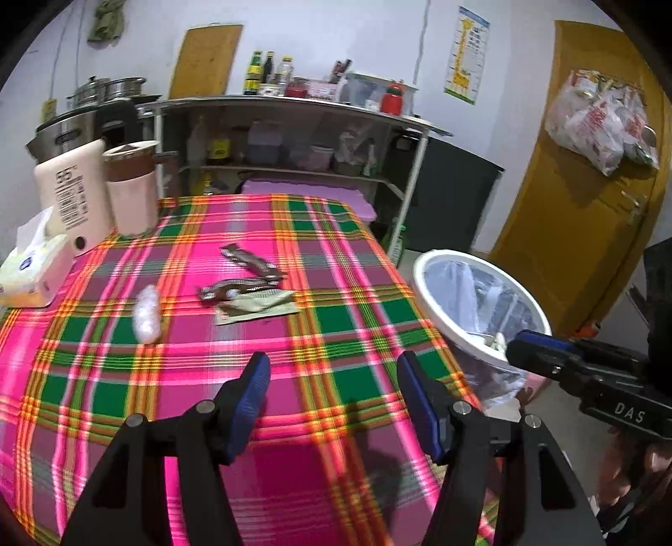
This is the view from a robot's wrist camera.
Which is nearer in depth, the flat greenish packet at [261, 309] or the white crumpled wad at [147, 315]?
the white crumpled wad
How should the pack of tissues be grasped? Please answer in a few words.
Gently by its sides, without squeezing.
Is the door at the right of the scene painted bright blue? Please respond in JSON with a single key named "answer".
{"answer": "no"}
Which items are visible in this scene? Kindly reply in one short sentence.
The scene shows a tissue pack, a tumbler, crumpled wrappers, a waste bin, a shelf with bottles and pots, a door and a gripper.
